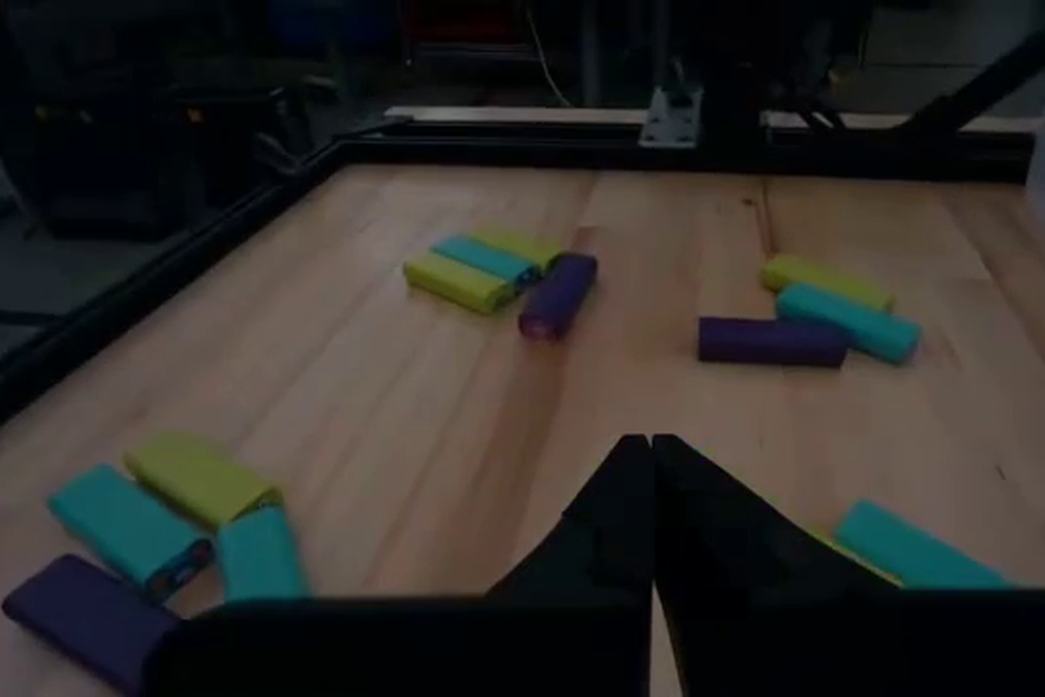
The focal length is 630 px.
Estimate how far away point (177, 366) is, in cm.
34.8
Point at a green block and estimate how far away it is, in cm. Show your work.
Location: (883, 332)
Edges: (778, 297), (916, 347)
Size in the image = √((916 − 778)² + (347 − 297)²) = 147 px
Actual size ≈ 7.7 cm
Depth = focal length × actual size ÷ size in the image = 630 × 7.7 ÷ 147 = 33.0 cm
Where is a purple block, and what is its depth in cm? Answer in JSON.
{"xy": [74, 606], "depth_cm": 21.4}
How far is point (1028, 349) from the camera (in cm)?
33.6
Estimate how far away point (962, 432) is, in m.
0.287
